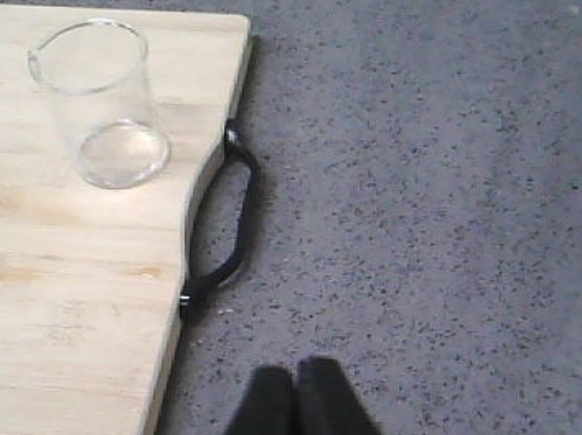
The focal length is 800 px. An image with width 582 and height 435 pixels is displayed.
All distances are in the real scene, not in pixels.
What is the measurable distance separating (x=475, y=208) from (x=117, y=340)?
0.17m

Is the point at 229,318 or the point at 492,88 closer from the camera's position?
the point at 229,318

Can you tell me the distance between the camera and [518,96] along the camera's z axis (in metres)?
0.42

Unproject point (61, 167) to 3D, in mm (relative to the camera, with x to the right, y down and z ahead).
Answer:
(-107, -23, 378)

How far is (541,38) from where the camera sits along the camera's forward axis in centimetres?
45.3

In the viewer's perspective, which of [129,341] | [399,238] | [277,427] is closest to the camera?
[277,427]

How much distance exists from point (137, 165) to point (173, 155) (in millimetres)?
18

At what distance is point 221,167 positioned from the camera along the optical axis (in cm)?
39.8

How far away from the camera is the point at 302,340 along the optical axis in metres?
0.33

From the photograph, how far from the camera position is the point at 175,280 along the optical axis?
331 mm

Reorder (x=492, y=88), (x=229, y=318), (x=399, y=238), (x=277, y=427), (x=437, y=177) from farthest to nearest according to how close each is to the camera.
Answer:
(x=492, y=88) → (x=437, y=177) → (x=399, y=238) → (x=229, y=318) → (x=277, y=427)

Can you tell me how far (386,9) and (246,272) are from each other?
20.8 centimetres

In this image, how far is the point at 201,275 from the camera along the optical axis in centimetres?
33.9

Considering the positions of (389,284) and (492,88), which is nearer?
(389,284)

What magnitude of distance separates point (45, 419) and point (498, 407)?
6.57 inches

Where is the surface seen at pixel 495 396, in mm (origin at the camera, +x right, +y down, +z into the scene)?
(78, 68, 310)

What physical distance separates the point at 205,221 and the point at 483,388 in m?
0.14

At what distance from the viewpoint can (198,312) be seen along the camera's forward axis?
34.2 centimetres

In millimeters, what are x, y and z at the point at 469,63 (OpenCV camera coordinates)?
(98, -85, 442)

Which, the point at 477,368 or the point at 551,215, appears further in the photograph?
the point at 551,215

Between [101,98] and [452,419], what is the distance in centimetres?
19.0

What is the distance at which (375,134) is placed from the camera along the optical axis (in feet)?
1.34

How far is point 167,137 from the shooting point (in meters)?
0.39
